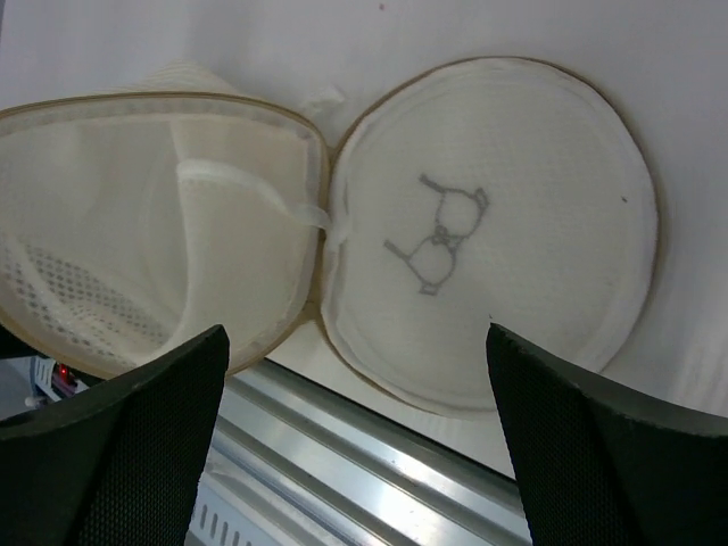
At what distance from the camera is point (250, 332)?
0.21 m

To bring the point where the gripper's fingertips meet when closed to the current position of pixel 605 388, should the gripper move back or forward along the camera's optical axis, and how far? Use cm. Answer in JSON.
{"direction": "back", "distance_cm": 5.7}

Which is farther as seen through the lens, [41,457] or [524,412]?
[524,412]

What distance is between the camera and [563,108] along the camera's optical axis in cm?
18.1

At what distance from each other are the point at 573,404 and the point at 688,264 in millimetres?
106

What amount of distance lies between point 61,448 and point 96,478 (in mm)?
12

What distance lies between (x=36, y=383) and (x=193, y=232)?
0.38 meters

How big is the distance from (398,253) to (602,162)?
97 millimetres

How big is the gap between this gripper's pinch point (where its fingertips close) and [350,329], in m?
0.09

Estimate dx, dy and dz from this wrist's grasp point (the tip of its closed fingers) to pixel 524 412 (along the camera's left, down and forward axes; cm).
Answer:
(-4.4, 1.5, -3.4)

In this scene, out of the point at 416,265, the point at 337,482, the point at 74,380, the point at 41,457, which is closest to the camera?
the point at 41,457

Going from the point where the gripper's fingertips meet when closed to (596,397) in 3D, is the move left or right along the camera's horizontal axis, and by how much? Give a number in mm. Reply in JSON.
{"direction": "right", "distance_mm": 48}

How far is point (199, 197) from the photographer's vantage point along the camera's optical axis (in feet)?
0.62

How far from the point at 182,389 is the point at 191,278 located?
9.5 centimetres

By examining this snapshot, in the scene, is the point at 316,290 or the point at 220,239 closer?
the point at 220,239

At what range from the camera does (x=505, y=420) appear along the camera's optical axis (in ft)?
0.43

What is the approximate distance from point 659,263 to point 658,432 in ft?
0.40

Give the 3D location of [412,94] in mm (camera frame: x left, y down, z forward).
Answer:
(-25, -89, 220)

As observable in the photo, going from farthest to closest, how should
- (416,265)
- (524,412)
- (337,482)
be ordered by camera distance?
(337,482)
(416,265)
(524,412)

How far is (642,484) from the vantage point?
0.07 meters

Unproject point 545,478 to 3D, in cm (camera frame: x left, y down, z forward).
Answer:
(-4.3, 4.8, 10.3)

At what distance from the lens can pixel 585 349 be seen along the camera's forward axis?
0.18 metres

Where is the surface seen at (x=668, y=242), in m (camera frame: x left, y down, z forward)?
(-0.112, -0.011, 0.161)

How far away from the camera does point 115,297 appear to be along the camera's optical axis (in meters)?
0.23

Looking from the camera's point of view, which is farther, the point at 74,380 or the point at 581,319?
the point at 74,380

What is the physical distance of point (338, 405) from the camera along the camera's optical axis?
242mm

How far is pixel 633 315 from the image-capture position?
0.17 metres
